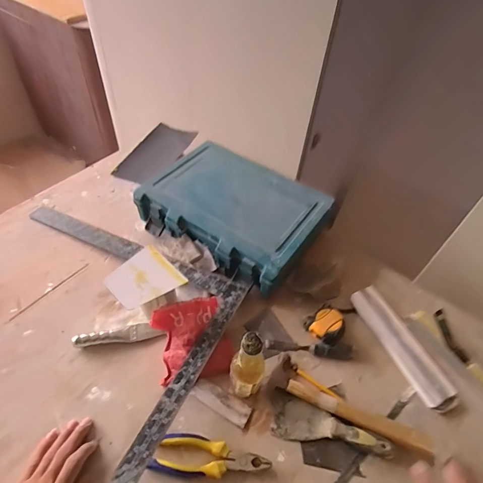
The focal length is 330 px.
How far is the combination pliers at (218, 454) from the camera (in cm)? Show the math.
Edges: (149, 460), (272, 464)
Real span parallel to the image plane: about 20.1 cm
Span in the image = sqrt((272 - 149)^2 + (464 - 460)^2) = 123 px
Distance from the camera = focal length * real span / span in the image = 330 * 20.1 / 123 = 53.9 cm
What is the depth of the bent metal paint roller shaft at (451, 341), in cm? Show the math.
Edges: (436, 311), (465, 364)
Real span parallel to the image plane: about 12.2 cm
Span in the image = sqrt((465 - 436)^2 + (364 - 311)^2) = 60 px
Distance from the camera = focal length * real span / span in the image = 330 * 12.2 / 60 = 67.1 cm
